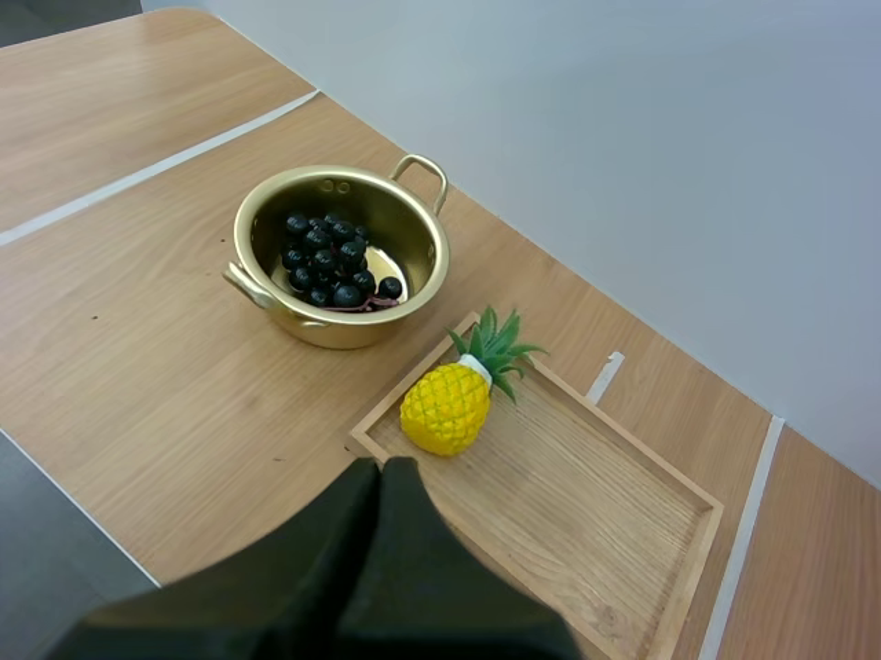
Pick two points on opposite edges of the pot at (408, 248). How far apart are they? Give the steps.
Actual size ≈ 15.9 cm
Edge pixels: (328, 166), (349, 348)
Size in the image = √((349 − 328)² + (348 − 166)²) = 183 px
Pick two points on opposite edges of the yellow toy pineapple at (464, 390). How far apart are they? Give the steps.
Actual size ≈ 12.2 cm
Edge pixels: (426, 449), (515, 314)
Size in the image = √((515 − 426)² + (449 − 314)²) = 162 px
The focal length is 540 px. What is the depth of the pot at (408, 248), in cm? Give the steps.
Depth = focal length × actual size ÷ size in the image = 540 × 15.9 ÷ 183 = 46.9 cm
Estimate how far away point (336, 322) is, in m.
0.373
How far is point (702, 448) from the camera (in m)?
0.482
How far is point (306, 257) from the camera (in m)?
0.429
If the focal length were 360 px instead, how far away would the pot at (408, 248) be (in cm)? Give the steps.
Depth = focal length × actual size ÷ size in the image = 360 × 15.9 ÷ 183 = 31.3 cm
